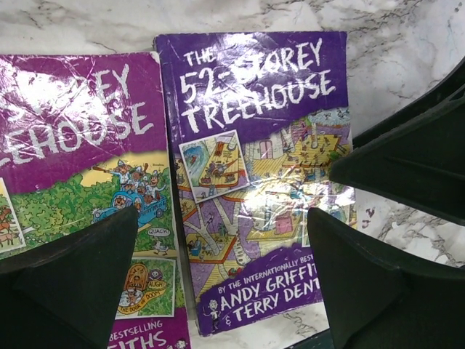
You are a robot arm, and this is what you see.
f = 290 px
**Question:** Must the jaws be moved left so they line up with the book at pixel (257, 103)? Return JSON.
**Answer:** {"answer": false}

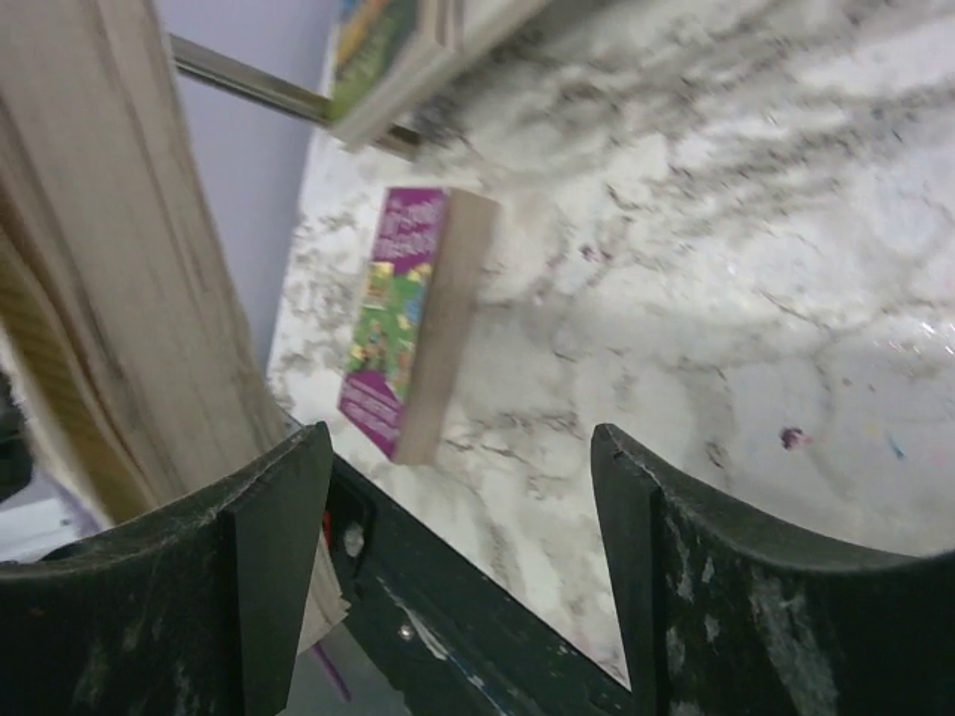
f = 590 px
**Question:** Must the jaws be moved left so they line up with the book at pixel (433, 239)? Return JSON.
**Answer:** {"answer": true}

